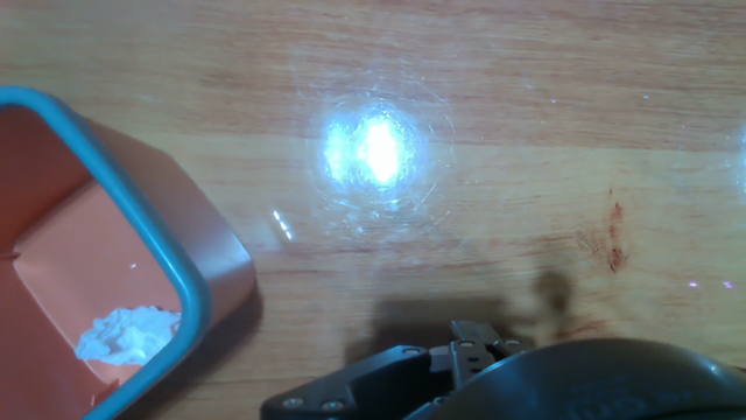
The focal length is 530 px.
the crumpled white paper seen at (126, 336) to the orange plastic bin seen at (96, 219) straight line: 0.09 m
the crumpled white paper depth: 0.37 m
